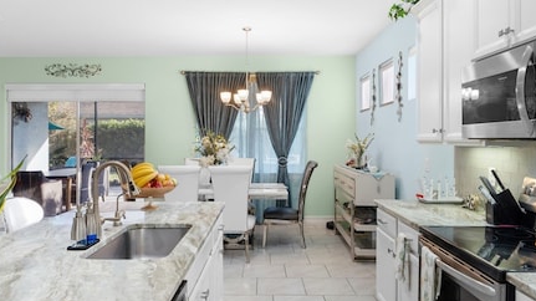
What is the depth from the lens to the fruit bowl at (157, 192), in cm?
259.6
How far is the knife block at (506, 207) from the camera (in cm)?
231.6
